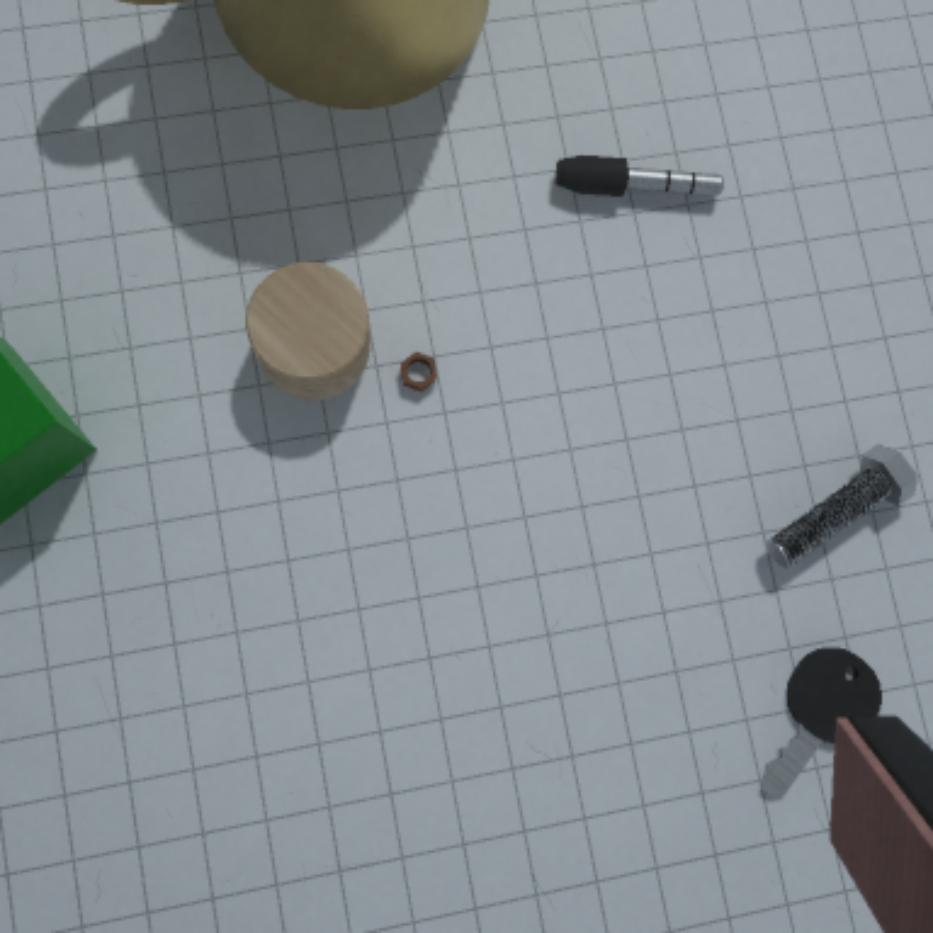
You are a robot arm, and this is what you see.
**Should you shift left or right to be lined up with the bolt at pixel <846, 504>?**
right

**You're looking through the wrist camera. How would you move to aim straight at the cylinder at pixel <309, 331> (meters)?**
left 0.032 and up 0.030

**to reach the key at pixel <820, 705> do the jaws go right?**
Yep

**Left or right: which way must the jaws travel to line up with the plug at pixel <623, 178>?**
right

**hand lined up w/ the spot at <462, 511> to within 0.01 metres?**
Nope

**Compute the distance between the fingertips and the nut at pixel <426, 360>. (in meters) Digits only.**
0.210

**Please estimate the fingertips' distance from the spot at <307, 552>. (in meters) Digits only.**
0.197

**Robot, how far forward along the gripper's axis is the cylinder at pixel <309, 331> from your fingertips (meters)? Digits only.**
0.189

